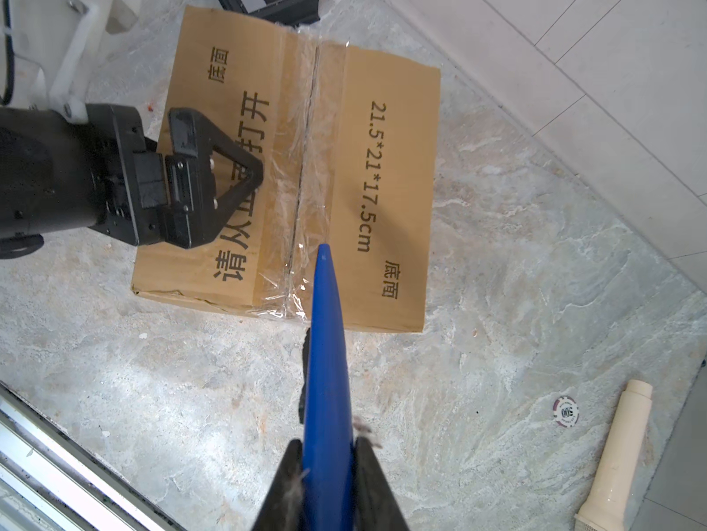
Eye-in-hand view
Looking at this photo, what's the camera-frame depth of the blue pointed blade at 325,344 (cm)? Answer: 9.5 cm
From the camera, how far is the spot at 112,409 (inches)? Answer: 12.3 in
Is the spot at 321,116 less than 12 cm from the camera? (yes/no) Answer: no
